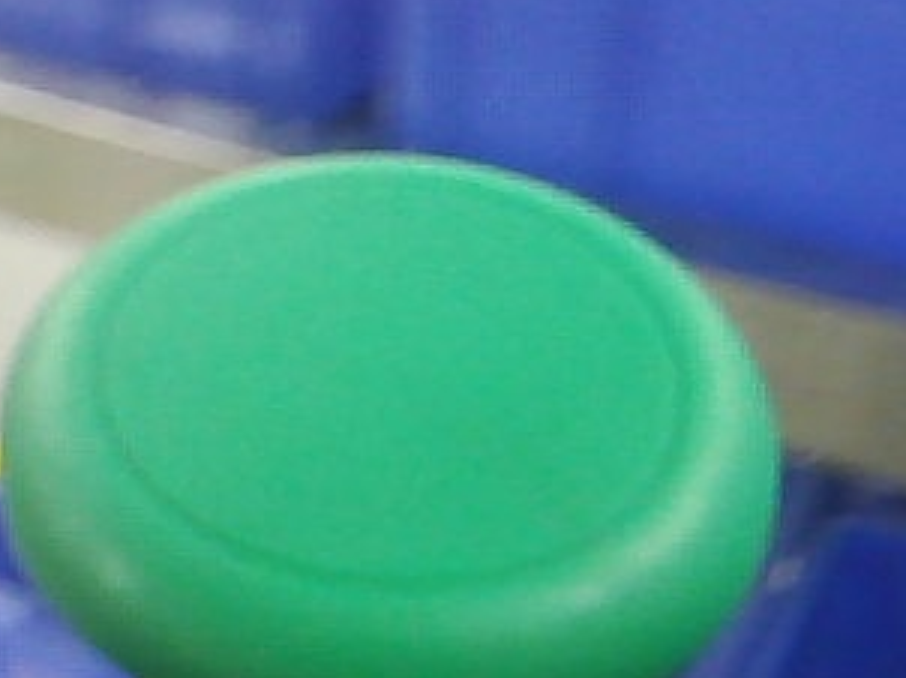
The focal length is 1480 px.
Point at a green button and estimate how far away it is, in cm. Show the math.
Position in the image: (394, 454)
Edges: (4, 453), (775, 453)
Size in the image = 775 − 4 = 771 px
True size ≈ 4.9 cm
Depth = focal length × true size ÷ size in the image = 1480 × 4.9 ÷ 771 = 9.4 cm
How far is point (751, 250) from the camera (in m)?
0.523
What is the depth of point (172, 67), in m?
0.621
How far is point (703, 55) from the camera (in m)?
0.504
